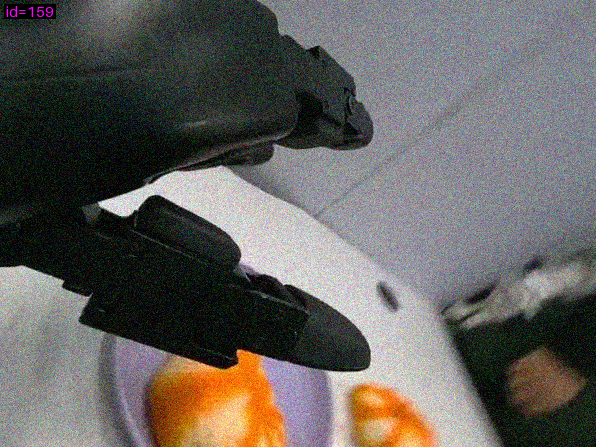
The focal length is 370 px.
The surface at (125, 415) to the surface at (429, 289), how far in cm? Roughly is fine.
61 cm

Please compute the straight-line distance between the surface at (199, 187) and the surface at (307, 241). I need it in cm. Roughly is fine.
17 cm

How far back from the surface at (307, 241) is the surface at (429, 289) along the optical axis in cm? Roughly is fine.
18 cm

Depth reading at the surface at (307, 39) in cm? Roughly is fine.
39 cm

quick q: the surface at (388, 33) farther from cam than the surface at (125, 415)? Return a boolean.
true

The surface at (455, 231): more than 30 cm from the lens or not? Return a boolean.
true

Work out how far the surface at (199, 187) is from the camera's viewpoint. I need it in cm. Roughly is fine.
43 cm

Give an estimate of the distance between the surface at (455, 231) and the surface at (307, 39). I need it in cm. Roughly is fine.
39 cm

